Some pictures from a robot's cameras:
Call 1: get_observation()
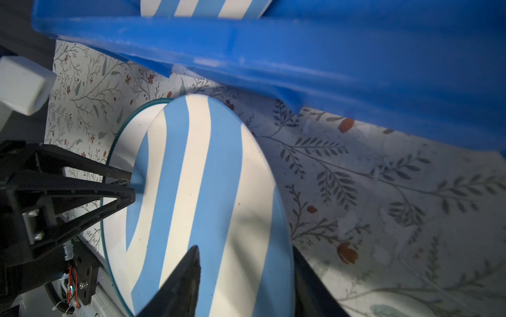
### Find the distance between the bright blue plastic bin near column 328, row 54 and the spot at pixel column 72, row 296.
The distance of the bright blue plastic bin near column 328, row 54 from the spot at pixel column 72, row 296 is about 18.5 in.

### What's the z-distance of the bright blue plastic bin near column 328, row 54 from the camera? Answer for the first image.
The z-distance from the camera to the bright blue plastic bin near column 328, row 54 is 1.5 in.

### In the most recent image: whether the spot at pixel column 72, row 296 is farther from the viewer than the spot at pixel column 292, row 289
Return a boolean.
True

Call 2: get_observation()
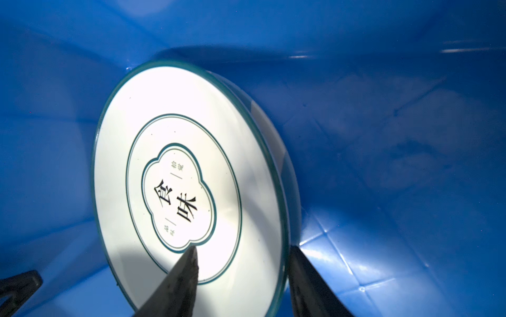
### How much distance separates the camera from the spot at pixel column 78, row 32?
From the lens, the spot at pixel column 78, row 32 is about 5.2 in away.

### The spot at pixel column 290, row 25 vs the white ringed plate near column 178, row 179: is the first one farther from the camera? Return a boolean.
False

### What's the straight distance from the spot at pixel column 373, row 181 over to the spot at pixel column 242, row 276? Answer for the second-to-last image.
Measured in 3D, the distance from the spot at pixel column 373, row 181 to the spot at pixel column 242, row 276 is 4.0 in.

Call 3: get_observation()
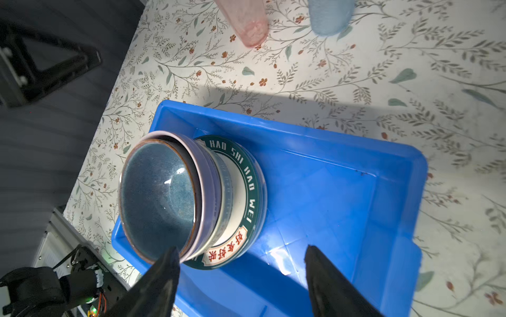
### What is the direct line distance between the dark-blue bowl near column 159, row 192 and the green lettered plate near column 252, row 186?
The straight-line distance between the dark-blue bowl near column 159, row 192 and the green lettered plate near column 252, row 186 is 5.8 in.

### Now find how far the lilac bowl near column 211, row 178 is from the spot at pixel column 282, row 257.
The straight-line distance between the spot at pixel column 282, row 257 and the lilac bowl near column 211, row 178 is 6.6 in.

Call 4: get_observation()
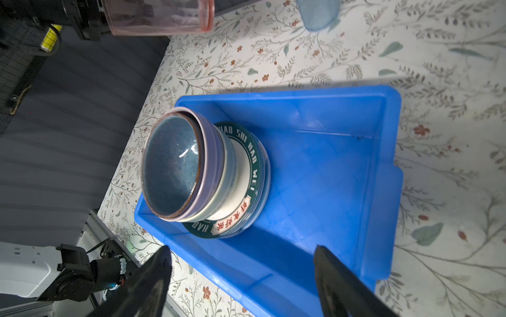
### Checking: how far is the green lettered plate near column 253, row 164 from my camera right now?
Measured from the camera, the green lettered plate near column 253, row 164 is 11.6 in away.

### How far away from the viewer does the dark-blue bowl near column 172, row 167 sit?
In this image, the depth of the dark-blue bowl near column 172, row 167 is roughly 12.6 in.

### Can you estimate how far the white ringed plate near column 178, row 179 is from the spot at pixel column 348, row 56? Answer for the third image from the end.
The straight-line distance between the spot at pixel column 348, row 56 and the white ringed plate near column 178, row 179 is 5.5 in.

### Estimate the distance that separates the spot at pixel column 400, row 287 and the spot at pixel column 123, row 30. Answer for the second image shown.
A string stretched from the spot at pixel column 400, row 287 to the spot at pixel column 123, row 30 would measure 9.0 in.

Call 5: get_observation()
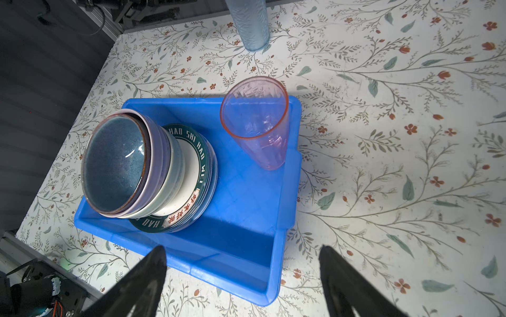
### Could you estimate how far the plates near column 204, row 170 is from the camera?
From the viewpoint of this photo, the plates near column 204, row 170 is 12.6 in away.

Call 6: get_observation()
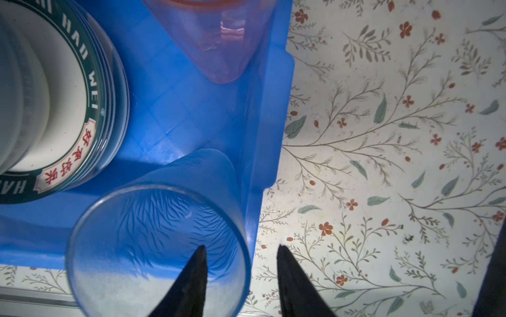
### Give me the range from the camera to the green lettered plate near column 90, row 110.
The distance from the camera to the green lettered plate near column 90, row 110 is 6.6 in.

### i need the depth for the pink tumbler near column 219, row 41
The pink tumbler near column 219, row 41 lies at roughly 3.6 in from the camera.

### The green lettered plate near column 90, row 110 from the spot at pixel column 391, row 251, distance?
The vector from the green lettered plate near column 90, row 110 to the spot at pixel column 391, row 251 has a length of 15.7 in.

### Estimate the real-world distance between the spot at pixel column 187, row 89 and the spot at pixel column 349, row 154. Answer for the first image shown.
A straight line from the spot at pixel column 187, row 89 to the spot at pixel column 349, row 154 would be 6.7 in long.

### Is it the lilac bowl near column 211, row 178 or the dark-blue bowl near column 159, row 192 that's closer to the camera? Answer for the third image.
Of the lilac bowl near column 211, row 178 and the dark-blue bowl near column 159, row 192, the camera is closer to the lilac bowl.

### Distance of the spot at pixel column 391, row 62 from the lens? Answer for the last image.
Seen from the camera, the spot at pixel column 391, row 62 lies at a depth of 8.5 in.

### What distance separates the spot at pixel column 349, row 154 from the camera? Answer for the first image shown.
The z-distance from the camera to the spot at pixel column 349, row 154 is 4.7 in.

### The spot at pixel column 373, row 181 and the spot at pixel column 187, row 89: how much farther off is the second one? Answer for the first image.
Measured from the camera, the spot at pixel column 187, row 89 sits behind the spot at pixel column 373, row 181 by 3.4 in.

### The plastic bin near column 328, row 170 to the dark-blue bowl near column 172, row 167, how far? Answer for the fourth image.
Measured point to point, the plastic bin near column 328, row 170 and the dark-blue bowl near column 172, row 167 are 10.3 in apart.

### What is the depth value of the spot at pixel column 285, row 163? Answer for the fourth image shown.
The spot at pixel column 285, row 163 is at a depth of 12.0 in.

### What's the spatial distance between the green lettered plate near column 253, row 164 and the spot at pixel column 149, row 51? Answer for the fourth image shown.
Measured point to point, the green lettered plate near column 253, row 164 and the spot at pixel column 149, row 51 are 27.6 in apart.

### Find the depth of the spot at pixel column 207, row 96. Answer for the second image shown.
From the lens, the spot at pixel column 207, row 96 is about 4.2 in away.

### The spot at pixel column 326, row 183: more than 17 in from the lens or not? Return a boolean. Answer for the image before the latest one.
False

